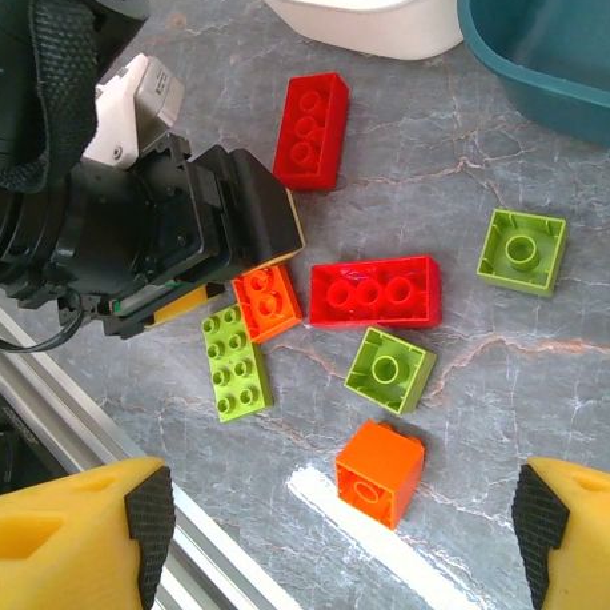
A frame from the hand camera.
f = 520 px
Q: Up or down in the image: which way must the red plastic brick at pixel column 306, row 160 move to reach the orange block at pixel column 378, row 466?
A: Down
Q: Looking at this photo, which direction (right or left) should the gripper shift to line up with the orange block at pixel column 378, row 466?
A: Right
Q: Which side of the red plastic brick at pixel column 306, row 160 are the gripper jaws on in the image, right or left?
A: Right
Q: Would the gripper's fingertips be past the red plastic brick at pixel column 306, row 160 after a 0.11m push forward?
A: No
